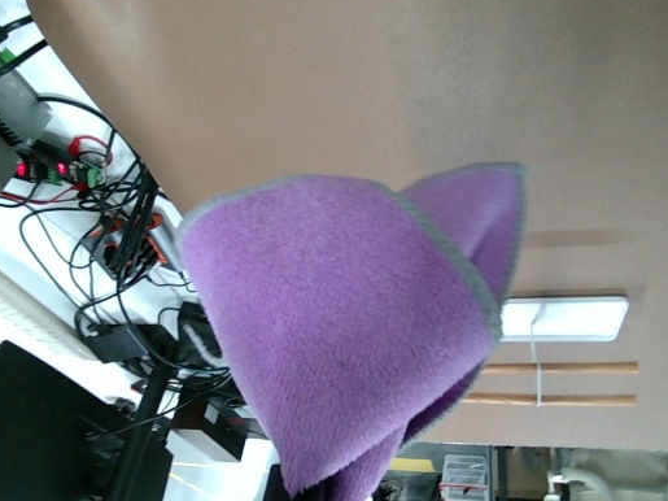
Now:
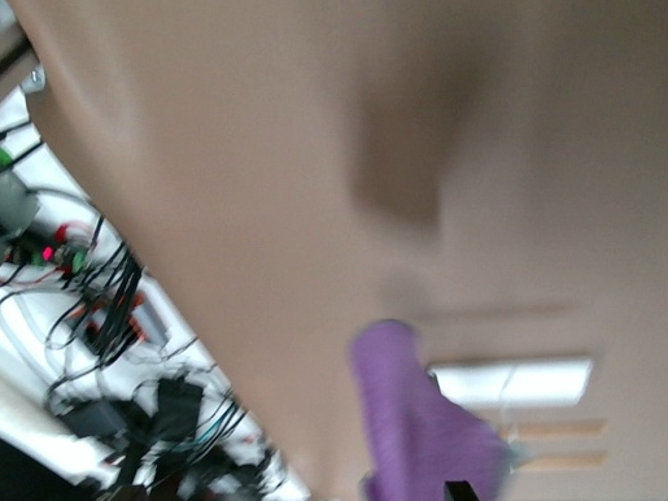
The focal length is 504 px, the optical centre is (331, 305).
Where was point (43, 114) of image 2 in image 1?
[41, 4]
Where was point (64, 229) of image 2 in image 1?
[77, 142]
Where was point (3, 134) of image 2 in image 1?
[5, 30]
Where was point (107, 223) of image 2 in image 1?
[118, 138]
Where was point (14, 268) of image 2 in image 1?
[32, 185]
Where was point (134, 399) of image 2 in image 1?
[160, 322]
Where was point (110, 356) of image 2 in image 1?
[131, 277]
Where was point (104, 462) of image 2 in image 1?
[134, 386]
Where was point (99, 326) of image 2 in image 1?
[117, 245]
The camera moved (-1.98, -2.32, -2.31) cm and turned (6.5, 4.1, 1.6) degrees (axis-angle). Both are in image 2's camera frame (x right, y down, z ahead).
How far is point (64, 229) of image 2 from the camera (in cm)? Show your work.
In image 1: (77, 142)
Lens distortion: small
Corrected for the turn = (77, 142) rotated by (-6.5, -4.1, -1.6) degrees = (35, 206)
Disparity in x = 35 - 64 = -29 px
Pixels from centre = 35 - 331 = -296 px
Depth = (focal length * move right - pixels from centre * move ahead) / disparity = (504 * (-1.98) - (-296) * (-2.31)) / (-29) = (-997.92 - 683.76) / (-29) = -1681.68 / (-29) = 58.0 cm
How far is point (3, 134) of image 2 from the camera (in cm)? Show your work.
In image 1: (5, 30)
Lens distortion: small
Corrected for the turn = (5, 30) rotated by (-6.5, -4.1, -1.6) degrees = (-36, 98)
Disparity in x = -36 - 3 = -39 px
Pixels from centre = -36 - 331 = -367 px
Depth = (focal length * move right - pixels from centre * move ahead) / disparity = (504 * (-1.98) - (-367) * (-2.31)) / (-39) = (-997.92 - 847.77) / (-39) = -1845.69 / (-39) = 47.3 cm
